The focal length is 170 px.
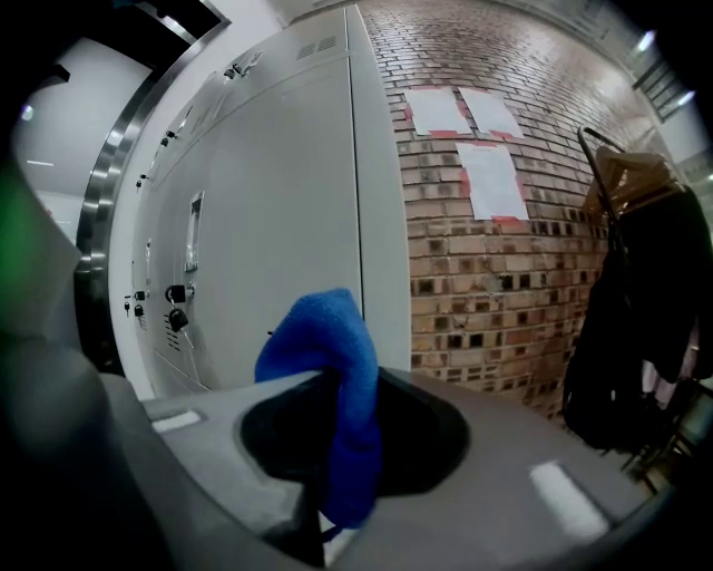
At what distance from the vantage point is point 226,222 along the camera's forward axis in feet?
0.478

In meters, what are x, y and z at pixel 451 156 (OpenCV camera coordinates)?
(0.324, -0.445, 0.455)

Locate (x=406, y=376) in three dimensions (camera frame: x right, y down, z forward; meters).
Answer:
(0.027, 0.052, 0.086)

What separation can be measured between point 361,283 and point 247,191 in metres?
0.147

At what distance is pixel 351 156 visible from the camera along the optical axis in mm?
109

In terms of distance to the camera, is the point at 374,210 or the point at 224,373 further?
the point at 224,373

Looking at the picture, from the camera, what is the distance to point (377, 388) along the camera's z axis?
0.090 metres

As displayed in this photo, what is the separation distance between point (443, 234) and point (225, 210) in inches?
21.03

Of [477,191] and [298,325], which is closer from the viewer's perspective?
[298,325]

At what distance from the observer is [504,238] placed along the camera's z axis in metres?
0.431

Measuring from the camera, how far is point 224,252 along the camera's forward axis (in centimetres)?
14.6

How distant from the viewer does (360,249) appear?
11.1 cm

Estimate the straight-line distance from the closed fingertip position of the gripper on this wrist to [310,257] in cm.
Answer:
8.0

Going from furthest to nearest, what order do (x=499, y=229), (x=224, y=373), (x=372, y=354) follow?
(x=499, y=229)
(x=224, y=373)
(x=372, y=354)

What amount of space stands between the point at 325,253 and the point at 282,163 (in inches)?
3.96

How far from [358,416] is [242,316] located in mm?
133

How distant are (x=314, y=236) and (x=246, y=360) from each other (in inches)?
5.52

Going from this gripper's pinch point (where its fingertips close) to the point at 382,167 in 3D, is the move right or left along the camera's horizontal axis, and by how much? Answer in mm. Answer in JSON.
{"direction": "right", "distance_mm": 25}

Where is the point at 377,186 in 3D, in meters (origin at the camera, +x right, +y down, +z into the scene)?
(0.013, -0.069, 0.107)

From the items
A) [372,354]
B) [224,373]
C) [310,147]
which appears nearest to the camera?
[372,354]

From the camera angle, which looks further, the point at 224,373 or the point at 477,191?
the point at 477,191

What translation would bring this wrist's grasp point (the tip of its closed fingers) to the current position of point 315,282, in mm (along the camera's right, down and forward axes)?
(-24, -55, 14)

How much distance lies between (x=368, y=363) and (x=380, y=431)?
0.154 feet

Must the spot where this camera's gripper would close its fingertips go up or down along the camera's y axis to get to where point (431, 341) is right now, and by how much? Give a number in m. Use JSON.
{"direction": "down", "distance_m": 0.129}

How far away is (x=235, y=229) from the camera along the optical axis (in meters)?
0.141

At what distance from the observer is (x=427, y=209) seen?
487 mm

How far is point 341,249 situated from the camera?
0.113m
